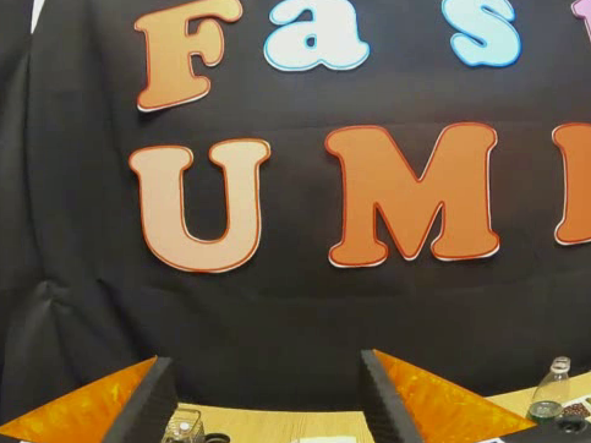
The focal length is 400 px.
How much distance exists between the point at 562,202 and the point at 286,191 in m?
0.565

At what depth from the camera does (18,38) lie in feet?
2.393

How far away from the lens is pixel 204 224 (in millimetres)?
754

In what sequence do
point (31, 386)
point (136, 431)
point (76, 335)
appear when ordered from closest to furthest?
point (136, 431), point (31, 386), point (76, 335)

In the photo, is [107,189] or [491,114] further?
[107,189]

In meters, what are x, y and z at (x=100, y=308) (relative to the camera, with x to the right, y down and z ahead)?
(-0.436, 0.239, 0.786)

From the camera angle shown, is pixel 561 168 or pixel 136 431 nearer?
pixel 136 431

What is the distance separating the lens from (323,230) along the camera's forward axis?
72.7 centimetres

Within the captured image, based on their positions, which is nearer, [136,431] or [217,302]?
[136,431]

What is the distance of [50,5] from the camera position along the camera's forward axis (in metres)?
0.788

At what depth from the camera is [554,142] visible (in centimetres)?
64.2

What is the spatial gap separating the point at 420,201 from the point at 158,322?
2.019ft

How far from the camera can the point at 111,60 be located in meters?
0.766

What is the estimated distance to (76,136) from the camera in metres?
0.775

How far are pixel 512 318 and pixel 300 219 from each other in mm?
501

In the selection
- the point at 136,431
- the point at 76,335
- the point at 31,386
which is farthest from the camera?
the point at 76,335

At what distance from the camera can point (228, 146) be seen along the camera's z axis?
0.731m

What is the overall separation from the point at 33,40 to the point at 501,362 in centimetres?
148.5

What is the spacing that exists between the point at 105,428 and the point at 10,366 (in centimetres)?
75.8

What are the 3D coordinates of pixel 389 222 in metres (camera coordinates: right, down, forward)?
(0.174, 0.004, 0.702)

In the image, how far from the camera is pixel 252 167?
2.388 ft

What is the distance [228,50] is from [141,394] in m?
0.785

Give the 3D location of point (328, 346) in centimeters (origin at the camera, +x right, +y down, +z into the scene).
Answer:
(7.1, 29.0, 75.0)
